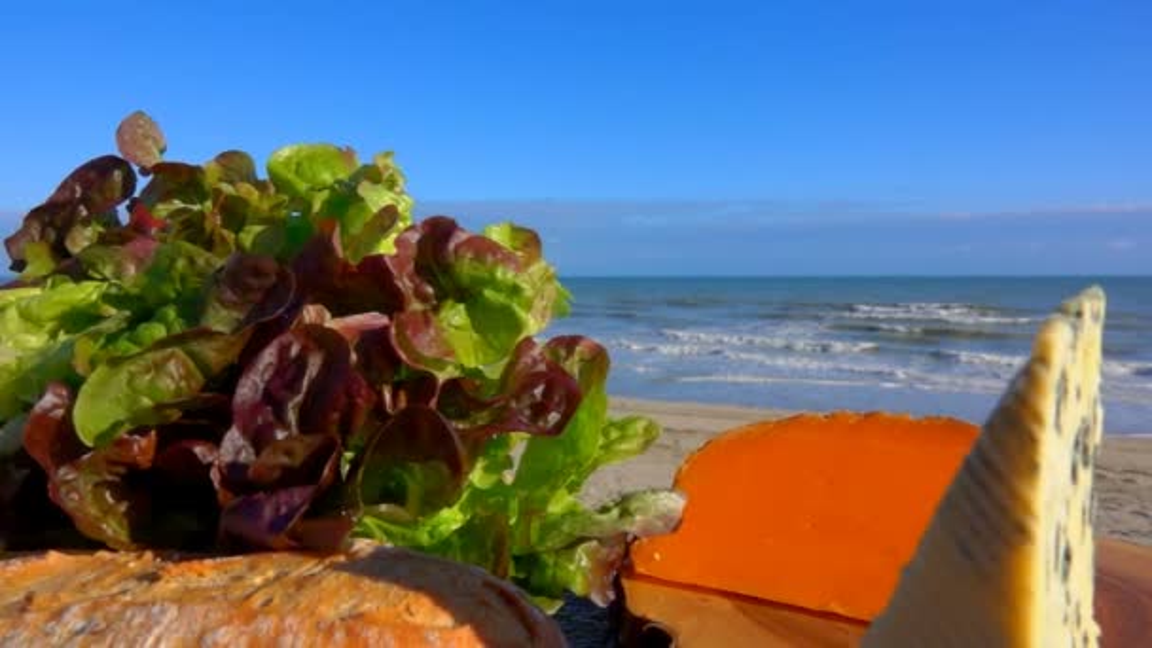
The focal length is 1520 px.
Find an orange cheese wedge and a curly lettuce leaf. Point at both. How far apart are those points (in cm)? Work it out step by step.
Orange cheese wedge: at (810, 508), depth ≈ 68.1 cm
Curly lettuce leaf: at (150, 383), depth ≈ 55.2 cm
Difference across the image ≈ 26.6 cm
Depth difference = 68.1 - 55.2 = 12.9 cm
Total distance = √(difference across the image² + depth difference²) = √(26.6² + 12.9²) = 29.6 cm
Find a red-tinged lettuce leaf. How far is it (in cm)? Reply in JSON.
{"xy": [292, 414], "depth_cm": 55.6}
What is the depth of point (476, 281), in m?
0.60
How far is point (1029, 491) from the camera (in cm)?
42.2
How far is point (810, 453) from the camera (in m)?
0.70
